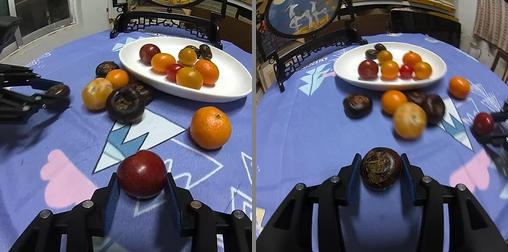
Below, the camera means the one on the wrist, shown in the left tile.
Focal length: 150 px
Would the dark red plum at pixel column 143, row 173 make it through a 0.05 metres-wide passage?
1. Yes 2. No
1.

Need to know the nearer one: the dark red plum at pixel column 143, row 173 or the white oval plate at pixel column 232, row 82.
1. the dark red plum 2. the white oval plate
1.

